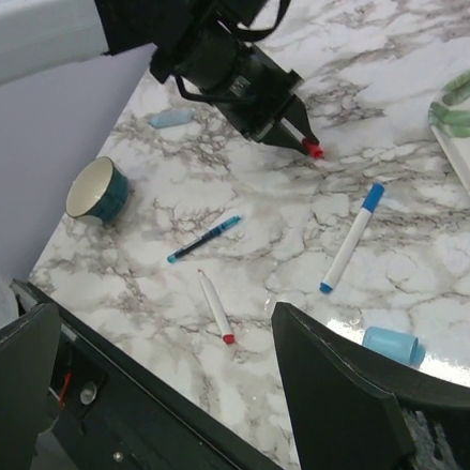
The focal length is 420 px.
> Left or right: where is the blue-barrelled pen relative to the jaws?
My answer: right.
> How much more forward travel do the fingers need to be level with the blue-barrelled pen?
295 mm more.
